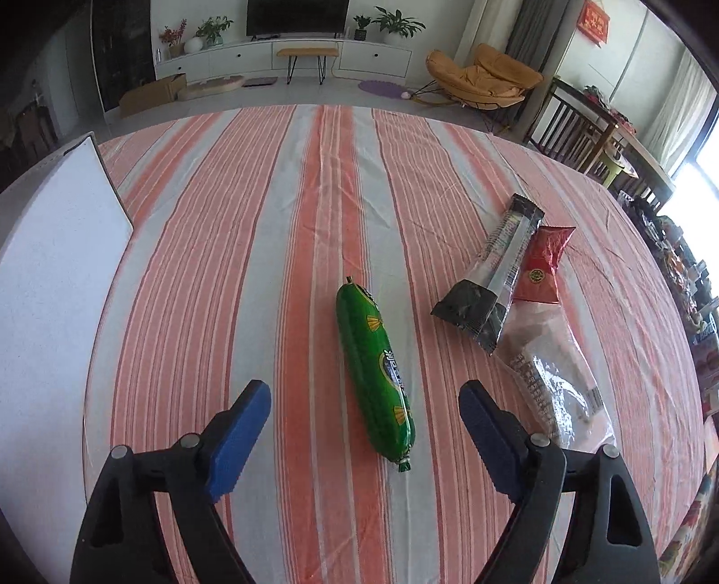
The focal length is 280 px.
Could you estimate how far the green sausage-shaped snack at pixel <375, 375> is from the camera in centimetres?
12.6
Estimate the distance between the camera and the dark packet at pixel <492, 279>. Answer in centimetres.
16.7
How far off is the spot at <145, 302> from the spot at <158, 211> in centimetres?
9.4
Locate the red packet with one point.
<542, 265>
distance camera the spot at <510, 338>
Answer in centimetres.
16.3
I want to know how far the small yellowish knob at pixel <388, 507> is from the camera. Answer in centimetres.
no small yellowish knob in this image
